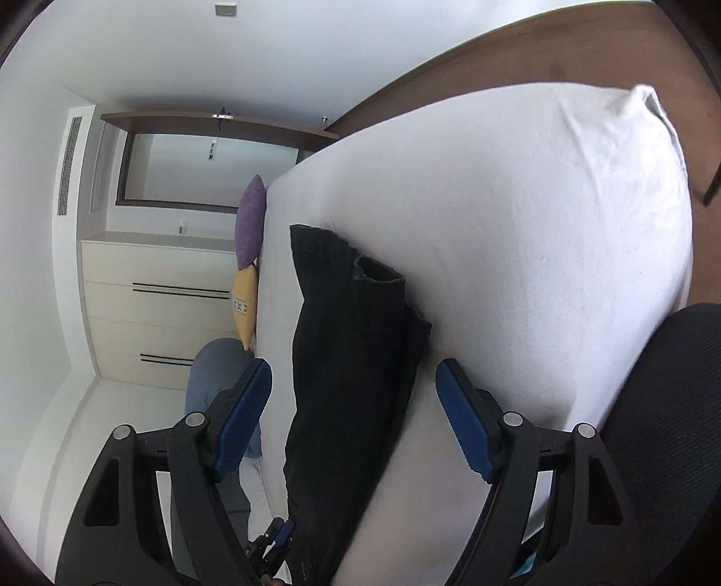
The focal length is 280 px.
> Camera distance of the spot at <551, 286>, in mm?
~91mm
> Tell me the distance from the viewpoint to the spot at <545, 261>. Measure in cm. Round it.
~9cm
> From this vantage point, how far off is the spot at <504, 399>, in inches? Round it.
~4in
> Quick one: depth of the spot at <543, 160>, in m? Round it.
~0.09m
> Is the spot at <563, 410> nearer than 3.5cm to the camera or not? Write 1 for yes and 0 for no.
0
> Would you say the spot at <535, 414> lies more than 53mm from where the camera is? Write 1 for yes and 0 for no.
1
